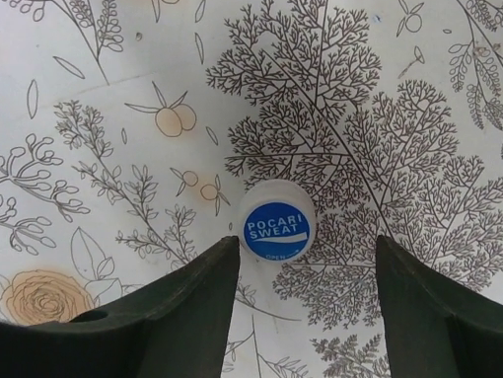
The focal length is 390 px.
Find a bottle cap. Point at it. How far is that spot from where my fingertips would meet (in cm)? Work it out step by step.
Where the fingertips would meet: at (306, 244), depth ~ 14.9 cm
Bottle cap: at (277, 217), depth ~ 14.3 cm
Forward = object depth - fingertip depth = 14.3 - 14.9 = -0.6 cm
Right of the fingertips ~ -1.1 cm
Down from the fingertips ~ -1.1 cm
Straight-line distance = sqrt(forward**2 + right**2 + down**2) = sqrt((-0.6)**2 + (-1.1)**2 + (-1.1)**2) = 1.7 cm
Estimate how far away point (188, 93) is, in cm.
13.8
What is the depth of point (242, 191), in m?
0.154
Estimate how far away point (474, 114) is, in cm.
14.7
